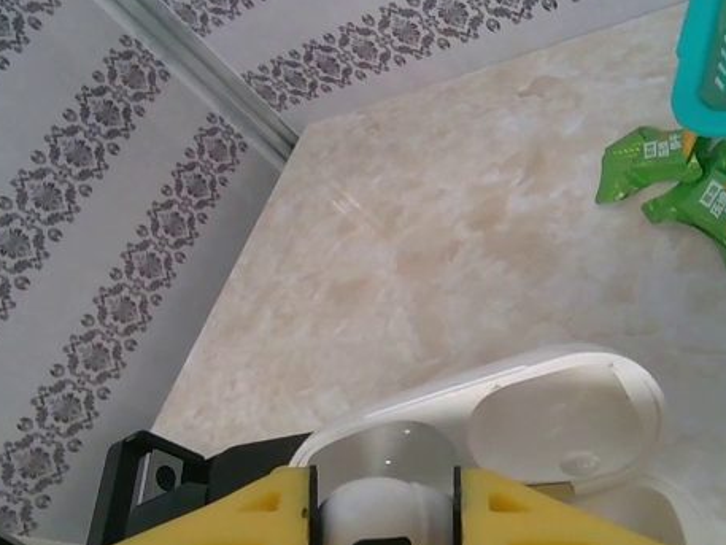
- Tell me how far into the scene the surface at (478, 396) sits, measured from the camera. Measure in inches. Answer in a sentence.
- The surface at (478, 396) has a depth from the camera of 3.7 in.
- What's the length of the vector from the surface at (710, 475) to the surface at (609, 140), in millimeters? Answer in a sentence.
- Between the surface at (710, 475) and the surface at (609, 140), the distance is 265 mm.
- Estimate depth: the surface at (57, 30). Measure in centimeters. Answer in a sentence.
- The range from the camera to the surface at (57, 30) is 67.9 cm.
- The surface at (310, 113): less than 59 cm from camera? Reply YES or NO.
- NO
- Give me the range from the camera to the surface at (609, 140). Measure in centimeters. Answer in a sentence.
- The surface at (609, 140) has a depth from the camera of 47.3 cm.
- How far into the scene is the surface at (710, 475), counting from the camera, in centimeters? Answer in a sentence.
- The depth of the surface at (710, 475) is 30.3 cm.
